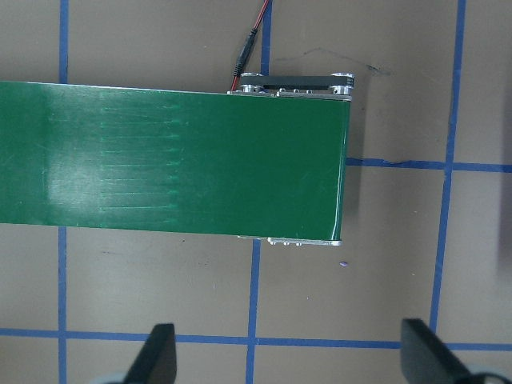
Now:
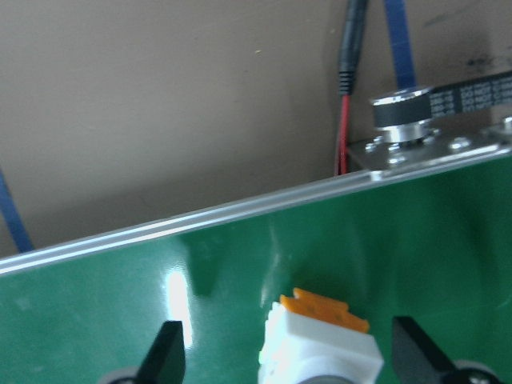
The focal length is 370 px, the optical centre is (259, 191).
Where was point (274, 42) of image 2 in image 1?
[212, 44]
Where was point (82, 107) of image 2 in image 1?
[117, 40]
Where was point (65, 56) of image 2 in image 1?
[119, 16]
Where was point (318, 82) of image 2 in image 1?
[226, 67]
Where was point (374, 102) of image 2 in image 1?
[240, 75]
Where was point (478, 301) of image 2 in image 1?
[250, 155]
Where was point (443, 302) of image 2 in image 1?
[237, 151]
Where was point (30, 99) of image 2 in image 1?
[94, 28]
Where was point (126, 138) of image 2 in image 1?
[131, 61]
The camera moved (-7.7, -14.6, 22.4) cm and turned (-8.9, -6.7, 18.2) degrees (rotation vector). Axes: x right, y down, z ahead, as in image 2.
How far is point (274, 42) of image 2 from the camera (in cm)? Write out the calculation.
Same point in image 1: (212, 44)
Lens distortion: small
Corrected for the turn = (212, 44) rotated by (8.9, 6.7, -18.2) degrees = (198, -6)
Parallax in x = 198 − 274 = -76 px
Pixels from centre = 198 − 259 = -61 px
Depth = (focal length × move right − pixels from centre × move ahead) / parallax = (370 × (-7.7) − (-61) × 22.4) / (-76) = (-2849 − (-1366.4)) / (-76) = -1482.6 / (-76) = 19.5 cm
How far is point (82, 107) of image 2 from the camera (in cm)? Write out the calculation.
Same point in image 1: (117, 40)
Lens distortion: small
Corrected for the turn = (117, 40) rotated by (8.9, 6.7, -18.2) degrees = (107, 26)
Parallax in y = 26 − 107 = -81 px
Pixels from centre = 26 − 191 = -165 px
Depth = (focal length × move down − pixels from centre × move ahead) / parallax = (370 × (-14.6) − (-165) × 22.4) / (-81) = (-5402 − (-3696)) / (-81) = -1706 / (-81) = 21.1 cm
